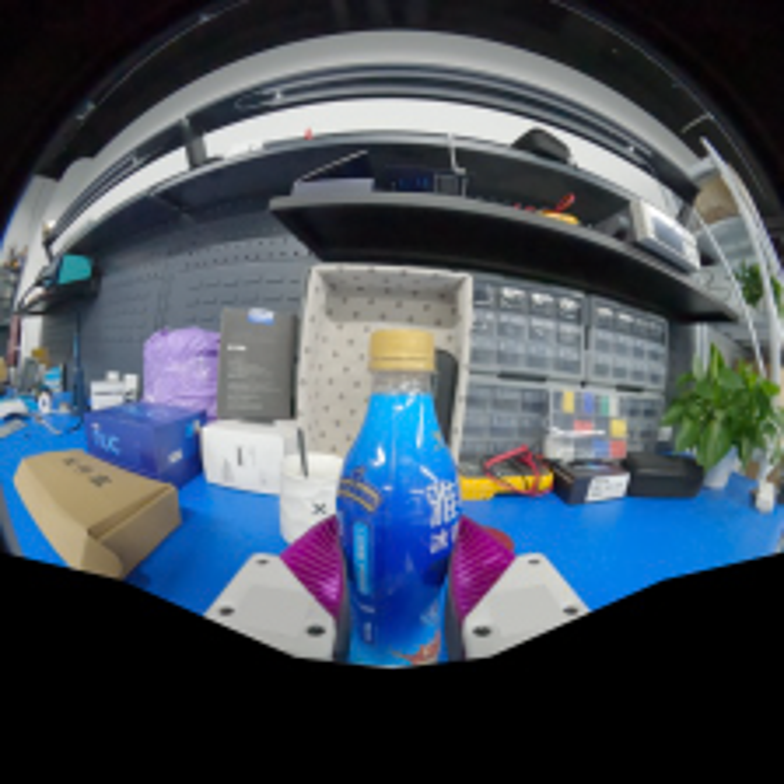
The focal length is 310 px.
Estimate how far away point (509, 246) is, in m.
0.509
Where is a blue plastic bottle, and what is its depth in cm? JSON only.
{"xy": [397, 495], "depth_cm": 9.6}
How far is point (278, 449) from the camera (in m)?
0.418
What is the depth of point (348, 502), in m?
0.102
